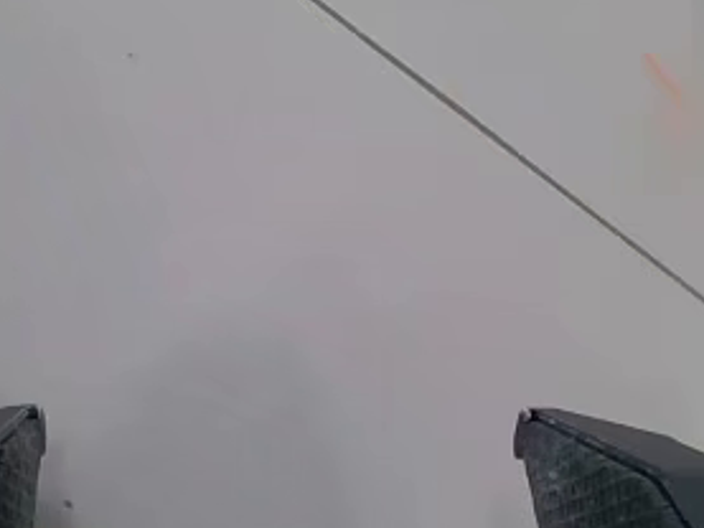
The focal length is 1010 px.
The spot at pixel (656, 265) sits 8.8 inches from the camera.
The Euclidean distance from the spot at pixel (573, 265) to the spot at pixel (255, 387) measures 3.6 inches.
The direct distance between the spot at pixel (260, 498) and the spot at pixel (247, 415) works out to 0.5 inches.
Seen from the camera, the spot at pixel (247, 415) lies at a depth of 5.1 inches.
